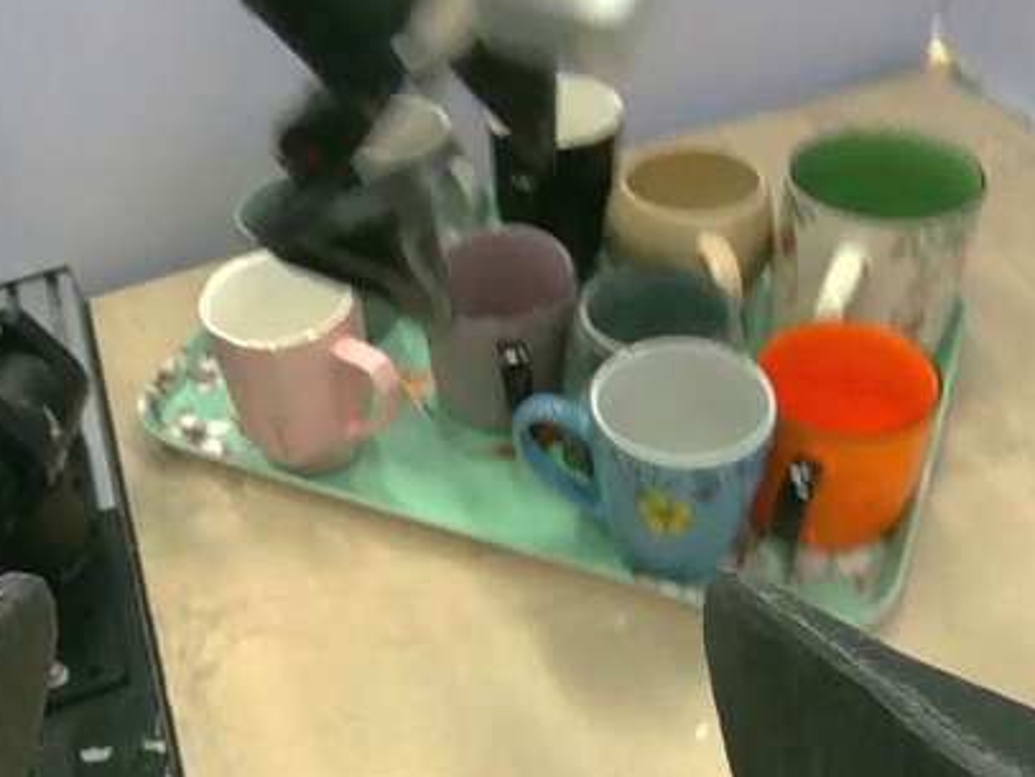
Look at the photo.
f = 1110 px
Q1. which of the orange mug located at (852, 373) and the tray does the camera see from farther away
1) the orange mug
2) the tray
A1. 2

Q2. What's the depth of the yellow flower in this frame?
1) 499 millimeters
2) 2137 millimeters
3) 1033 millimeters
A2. 1

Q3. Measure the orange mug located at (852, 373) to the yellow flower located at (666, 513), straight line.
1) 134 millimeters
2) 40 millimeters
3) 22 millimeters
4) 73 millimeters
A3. 1

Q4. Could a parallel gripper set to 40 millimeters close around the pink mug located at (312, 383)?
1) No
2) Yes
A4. 1

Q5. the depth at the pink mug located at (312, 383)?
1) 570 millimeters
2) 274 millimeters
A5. 1

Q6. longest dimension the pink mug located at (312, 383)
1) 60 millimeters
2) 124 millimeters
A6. 2

